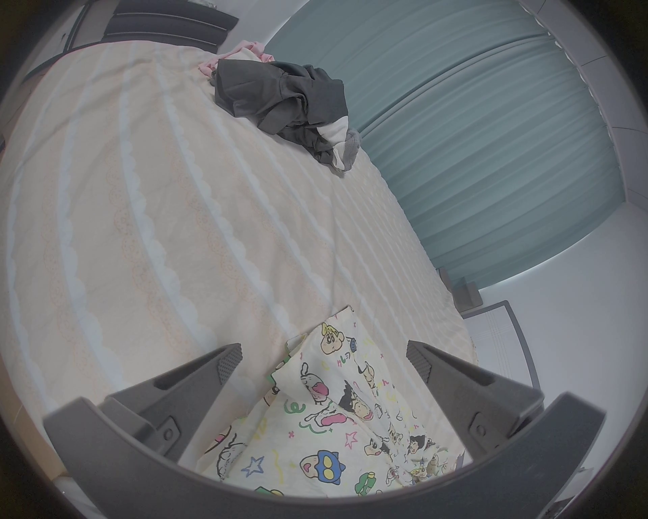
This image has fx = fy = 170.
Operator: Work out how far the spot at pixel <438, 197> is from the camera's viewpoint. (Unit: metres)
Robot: 1.181 metres
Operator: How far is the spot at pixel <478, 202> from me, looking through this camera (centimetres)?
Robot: 103.7 centimetres
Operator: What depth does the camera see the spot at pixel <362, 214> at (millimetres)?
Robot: 491 millimetres
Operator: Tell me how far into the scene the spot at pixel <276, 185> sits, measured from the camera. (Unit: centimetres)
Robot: 26.8 centimetres
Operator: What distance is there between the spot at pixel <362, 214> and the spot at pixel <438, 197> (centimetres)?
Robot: 111.5 centimetres
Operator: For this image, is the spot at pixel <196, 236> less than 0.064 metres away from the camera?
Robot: no
